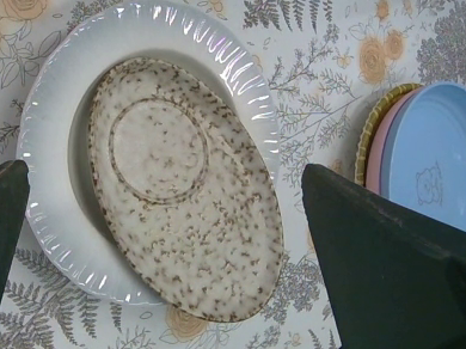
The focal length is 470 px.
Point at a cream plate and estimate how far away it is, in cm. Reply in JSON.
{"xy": [179, 35], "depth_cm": 29.4}
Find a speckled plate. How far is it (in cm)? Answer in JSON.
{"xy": [182, 183], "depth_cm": 29.5}
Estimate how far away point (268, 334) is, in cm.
37.1
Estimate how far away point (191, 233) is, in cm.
28.9
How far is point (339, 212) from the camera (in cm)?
11.7
